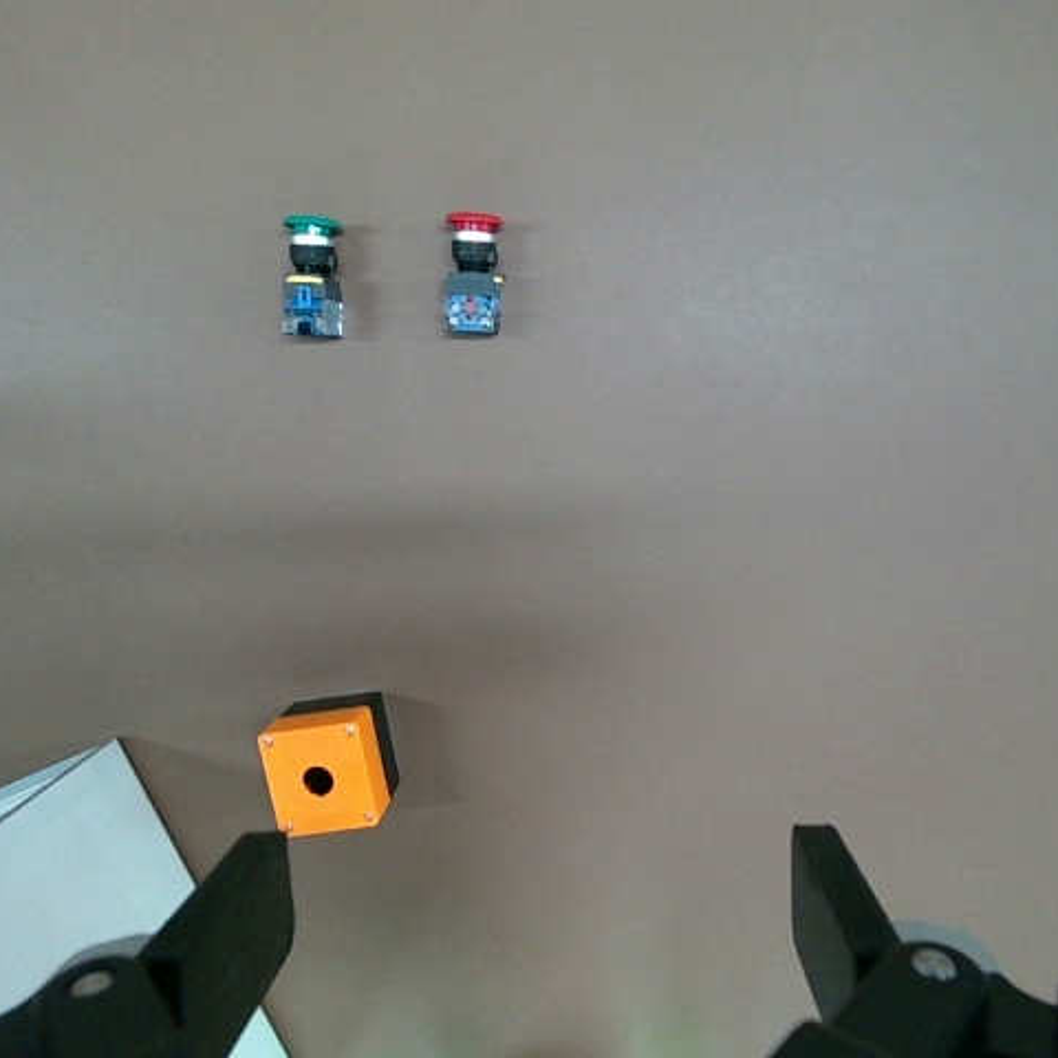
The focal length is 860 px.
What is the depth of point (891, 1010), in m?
0.097
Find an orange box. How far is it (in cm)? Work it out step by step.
Location: (325, 754)
Edges: (267, 778), (393, 753)
Apparent size = sqrt((393 - 267)**2 + (778 - 753)**2) = 128 px
True size ~ 8.8 cm
Distance = focal length * true size / apparent size = 860 * 8.8 / 128 = 59.1 cm
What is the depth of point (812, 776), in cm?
65.2
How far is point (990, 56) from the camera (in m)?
0.559
